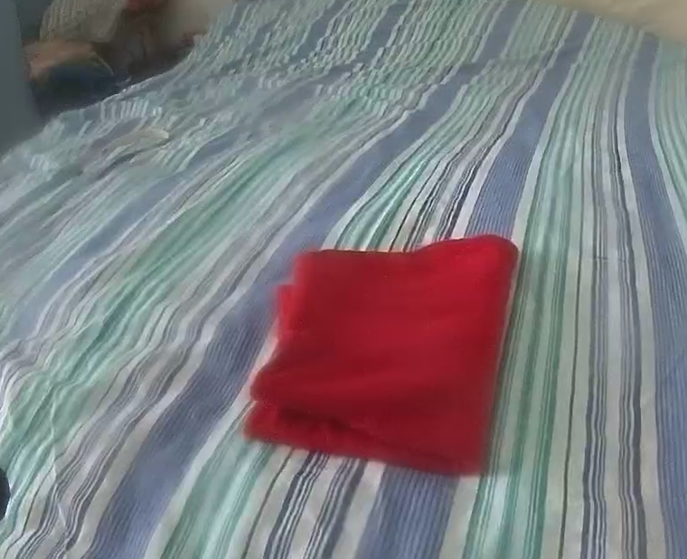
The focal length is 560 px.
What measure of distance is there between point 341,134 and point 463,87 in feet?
1.24

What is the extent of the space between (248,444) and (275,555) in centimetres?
10.0

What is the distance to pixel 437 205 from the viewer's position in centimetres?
67.2

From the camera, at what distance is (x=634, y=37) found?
127.1 cm

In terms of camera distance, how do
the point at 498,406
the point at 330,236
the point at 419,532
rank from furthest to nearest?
the point at 330,236
the point at 498,406
the point at 419,532

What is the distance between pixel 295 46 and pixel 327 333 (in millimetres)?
1242

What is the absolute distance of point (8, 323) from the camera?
1.998ft

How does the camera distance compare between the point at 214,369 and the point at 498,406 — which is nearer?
the point at 498,406

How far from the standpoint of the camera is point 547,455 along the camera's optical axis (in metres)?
0.37

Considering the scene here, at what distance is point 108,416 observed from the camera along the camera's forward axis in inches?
17.98

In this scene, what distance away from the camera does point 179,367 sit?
1.631 feet

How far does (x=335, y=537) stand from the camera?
13.30 inches

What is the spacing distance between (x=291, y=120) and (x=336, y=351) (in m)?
0.67

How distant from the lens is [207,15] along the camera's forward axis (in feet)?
6.97

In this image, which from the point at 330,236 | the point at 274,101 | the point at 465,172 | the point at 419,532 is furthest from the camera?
the point at 274,101

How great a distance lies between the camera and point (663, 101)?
104.4cm

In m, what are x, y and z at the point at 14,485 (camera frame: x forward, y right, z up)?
(0.404, -0.298, -0.151)

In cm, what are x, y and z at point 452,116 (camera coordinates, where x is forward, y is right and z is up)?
(100.5, 18.7, 31.0)

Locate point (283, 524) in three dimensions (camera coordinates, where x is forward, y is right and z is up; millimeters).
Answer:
(351, -46, -161)

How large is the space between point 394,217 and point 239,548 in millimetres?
426

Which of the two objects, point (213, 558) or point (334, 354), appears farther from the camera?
point (334, 354)

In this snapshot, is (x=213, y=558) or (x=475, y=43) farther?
(x=475, y=43)

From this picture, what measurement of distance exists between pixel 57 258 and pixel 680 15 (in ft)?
5.22
